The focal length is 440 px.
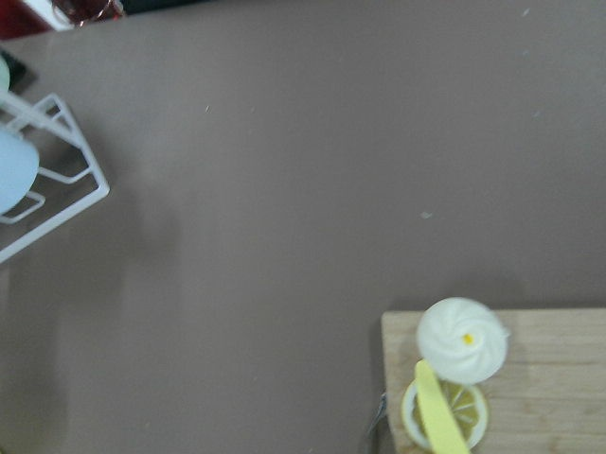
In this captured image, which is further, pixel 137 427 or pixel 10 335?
pixel 10 335

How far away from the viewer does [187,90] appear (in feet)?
1.344

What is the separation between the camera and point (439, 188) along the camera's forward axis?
347 millimetres

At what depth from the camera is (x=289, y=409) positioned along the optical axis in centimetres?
33.3

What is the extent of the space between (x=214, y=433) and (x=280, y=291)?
0.120m

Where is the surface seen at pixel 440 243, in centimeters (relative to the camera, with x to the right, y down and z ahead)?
(10.5, 1.1, 33.8)

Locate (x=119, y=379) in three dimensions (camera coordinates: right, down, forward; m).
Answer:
(-0.152, 0.125, 0.365)

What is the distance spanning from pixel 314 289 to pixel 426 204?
0.363 ft

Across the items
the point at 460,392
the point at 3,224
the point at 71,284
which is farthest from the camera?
the point at 3,224

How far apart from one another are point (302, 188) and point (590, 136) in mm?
224

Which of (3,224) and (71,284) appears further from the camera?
(3,224)

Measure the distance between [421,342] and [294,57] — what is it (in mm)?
269

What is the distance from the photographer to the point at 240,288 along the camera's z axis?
1.185 feet

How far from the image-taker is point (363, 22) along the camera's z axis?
0.391m

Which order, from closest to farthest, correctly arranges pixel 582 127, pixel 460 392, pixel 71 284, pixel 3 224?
1. pixel 460 392
2. pixel 582 127
3. pixel 71 284
4. pixel 3 224

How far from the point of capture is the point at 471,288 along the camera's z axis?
1.063 feet

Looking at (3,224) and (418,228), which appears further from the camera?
(3,224)

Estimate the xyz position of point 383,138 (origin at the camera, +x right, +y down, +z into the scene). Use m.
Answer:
(0.066, -0.075, 0.364)

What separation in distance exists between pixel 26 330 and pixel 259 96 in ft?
0.966

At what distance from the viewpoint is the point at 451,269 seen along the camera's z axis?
0.332 meters

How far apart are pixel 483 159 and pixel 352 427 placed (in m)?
0.226

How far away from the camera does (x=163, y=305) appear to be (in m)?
0.371

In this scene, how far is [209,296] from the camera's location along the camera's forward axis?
365 millimetres
